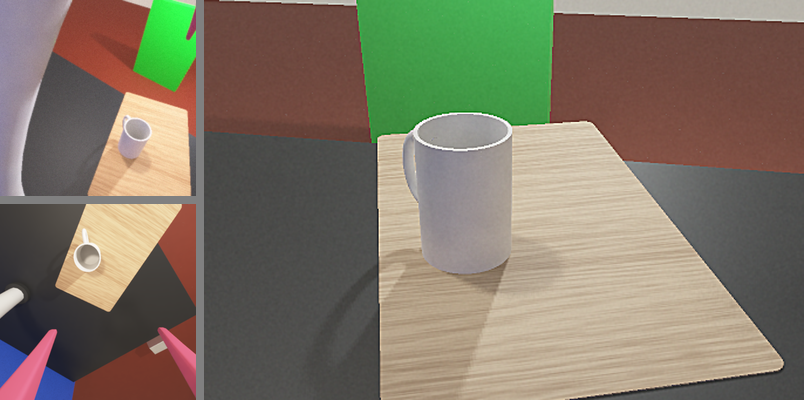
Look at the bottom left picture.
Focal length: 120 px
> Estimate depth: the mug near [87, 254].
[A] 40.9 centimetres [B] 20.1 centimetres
[A]
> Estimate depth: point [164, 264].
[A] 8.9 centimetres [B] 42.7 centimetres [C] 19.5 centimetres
[B]
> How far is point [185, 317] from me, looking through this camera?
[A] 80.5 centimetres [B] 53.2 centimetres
[B]
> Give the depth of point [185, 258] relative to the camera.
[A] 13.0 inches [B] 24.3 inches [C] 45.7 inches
[C]
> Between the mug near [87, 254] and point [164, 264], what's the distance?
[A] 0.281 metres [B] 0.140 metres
[A]
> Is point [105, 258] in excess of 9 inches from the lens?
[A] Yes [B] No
[A]
